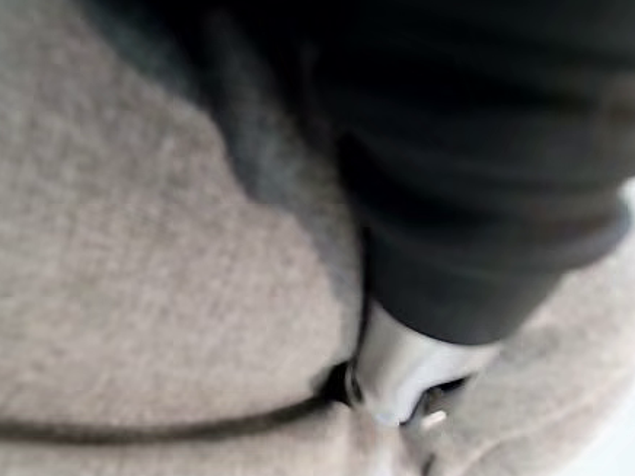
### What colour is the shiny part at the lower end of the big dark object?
Silver

### Can you measure the surface at (501, 265) to the grey cloth near (19, 217)?
68 mm

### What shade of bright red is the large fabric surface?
The fabric isn't red; it is a greyish beige.

### i need the depth for the surface at (439, 182)
64 mm

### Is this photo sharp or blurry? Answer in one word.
Blurry

### Can you tell how far the surface at (267, 76) is from the camera?
71 mm

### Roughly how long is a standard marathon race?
A marathon is about 42 kilometres, or 26 miles, long.

